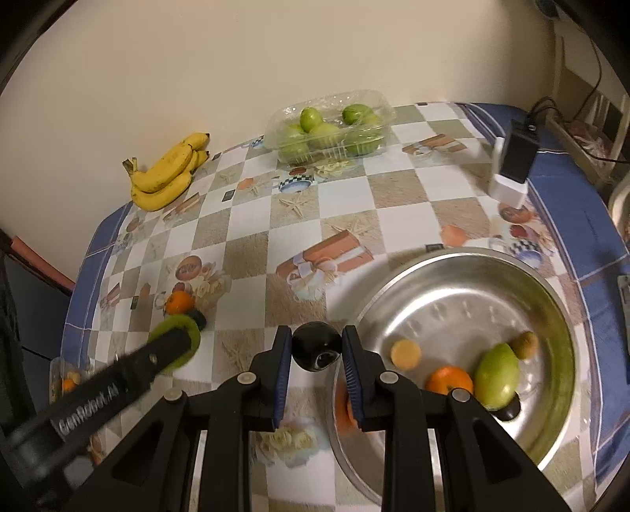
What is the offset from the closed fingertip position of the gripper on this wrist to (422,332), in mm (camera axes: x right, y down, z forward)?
(95, 18, 64)

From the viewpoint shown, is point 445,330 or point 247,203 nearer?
point 445,330

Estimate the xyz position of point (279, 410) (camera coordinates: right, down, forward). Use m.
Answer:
(-0.012, 0.047, 0.071)

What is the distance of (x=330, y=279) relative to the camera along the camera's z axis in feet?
0.80

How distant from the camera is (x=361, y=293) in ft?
0.75

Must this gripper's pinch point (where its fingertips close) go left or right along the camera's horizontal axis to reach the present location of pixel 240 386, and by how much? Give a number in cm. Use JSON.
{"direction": "left", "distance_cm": 2.6}

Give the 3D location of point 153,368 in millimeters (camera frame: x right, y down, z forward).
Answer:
(-86, 52, 102)

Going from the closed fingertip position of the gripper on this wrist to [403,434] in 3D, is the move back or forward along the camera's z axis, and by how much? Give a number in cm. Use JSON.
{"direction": "back", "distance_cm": 7.7}

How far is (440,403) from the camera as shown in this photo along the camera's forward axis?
0.223 ft

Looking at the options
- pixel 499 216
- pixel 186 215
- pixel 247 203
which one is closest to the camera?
pixel 499 216

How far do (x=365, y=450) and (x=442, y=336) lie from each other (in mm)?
118

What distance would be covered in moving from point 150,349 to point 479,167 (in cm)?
39.7

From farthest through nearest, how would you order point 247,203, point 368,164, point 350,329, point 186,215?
1. point 186,215
2. point 247,203
3. point 368,164
4. point 350,329

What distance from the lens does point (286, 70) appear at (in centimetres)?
31.4

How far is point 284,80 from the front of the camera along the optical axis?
1.088 ft

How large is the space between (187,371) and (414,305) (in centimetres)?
25.9

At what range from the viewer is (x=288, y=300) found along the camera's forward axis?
24.7 cm

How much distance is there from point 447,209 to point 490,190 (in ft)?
0.24

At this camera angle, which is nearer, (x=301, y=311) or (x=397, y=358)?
(x=397, y=358)

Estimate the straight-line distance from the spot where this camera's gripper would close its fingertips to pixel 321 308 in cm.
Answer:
10.4

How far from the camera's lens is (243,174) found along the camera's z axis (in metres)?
0.38

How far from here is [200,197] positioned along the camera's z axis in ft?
1.26

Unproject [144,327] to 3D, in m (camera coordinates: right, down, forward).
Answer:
(-0.256, 0.086, 0.293)

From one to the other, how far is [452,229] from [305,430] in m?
0.25

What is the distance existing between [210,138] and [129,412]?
20.76 inches

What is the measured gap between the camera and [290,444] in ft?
0.59

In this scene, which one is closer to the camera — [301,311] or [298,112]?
[301,311]
